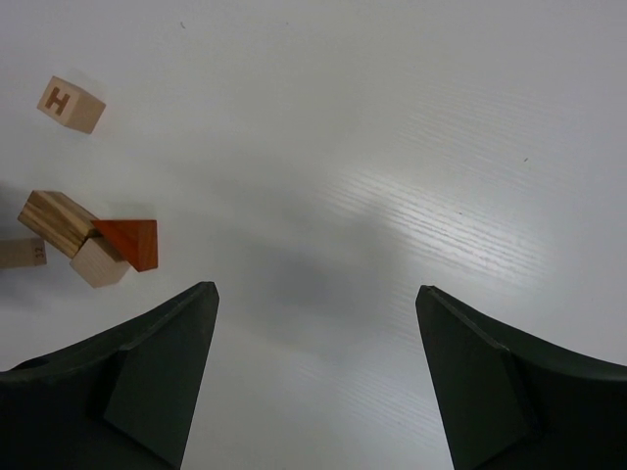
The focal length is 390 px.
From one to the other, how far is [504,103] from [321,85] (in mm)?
140

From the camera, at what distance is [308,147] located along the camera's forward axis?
309 mm

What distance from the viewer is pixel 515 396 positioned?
0.074m

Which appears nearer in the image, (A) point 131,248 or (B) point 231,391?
(A) point 131,248

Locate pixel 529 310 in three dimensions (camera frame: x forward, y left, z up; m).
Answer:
(0.295, -0.161, -0.055)

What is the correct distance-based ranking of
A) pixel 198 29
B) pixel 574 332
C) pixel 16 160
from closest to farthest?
pixel 574 332 < pixel 198 29 < pixel 16 160

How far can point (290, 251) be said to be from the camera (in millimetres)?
315

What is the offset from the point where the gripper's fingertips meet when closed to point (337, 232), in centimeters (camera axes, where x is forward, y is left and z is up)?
(16.1, -1.6, 2.7)

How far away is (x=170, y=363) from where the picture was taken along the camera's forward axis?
0.342 ft

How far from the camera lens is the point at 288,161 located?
1.022 ft

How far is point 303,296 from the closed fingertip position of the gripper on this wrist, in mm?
169

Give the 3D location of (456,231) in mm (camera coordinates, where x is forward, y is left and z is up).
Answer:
(298, -105, 6)

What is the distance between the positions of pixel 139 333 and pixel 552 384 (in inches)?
3.46

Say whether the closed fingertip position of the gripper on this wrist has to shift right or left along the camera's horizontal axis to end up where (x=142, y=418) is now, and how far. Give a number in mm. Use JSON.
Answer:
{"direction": "left", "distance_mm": 38}

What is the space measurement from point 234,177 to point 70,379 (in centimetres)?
26.7

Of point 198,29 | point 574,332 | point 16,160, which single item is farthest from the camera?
point 16,160

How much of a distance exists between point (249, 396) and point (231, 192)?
0.173 m

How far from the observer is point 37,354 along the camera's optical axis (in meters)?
0.350

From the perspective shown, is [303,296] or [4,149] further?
[4,149]

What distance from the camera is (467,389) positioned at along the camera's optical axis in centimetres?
9.8

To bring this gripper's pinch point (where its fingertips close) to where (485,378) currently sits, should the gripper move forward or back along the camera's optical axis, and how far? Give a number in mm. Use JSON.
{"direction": "back", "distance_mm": 61}

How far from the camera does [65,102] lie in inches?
11.92

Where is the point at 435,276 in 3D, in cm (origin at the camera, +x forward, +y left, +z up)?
(30.2, -9.0, -2.9)

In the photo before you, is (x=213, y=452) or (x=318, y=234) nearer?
(x=318, y=234)

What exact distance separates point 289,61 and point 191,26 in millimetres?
89

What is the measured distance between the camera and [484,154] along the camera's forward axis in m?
0.292

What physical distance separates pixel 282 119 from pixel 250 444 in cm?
27.5
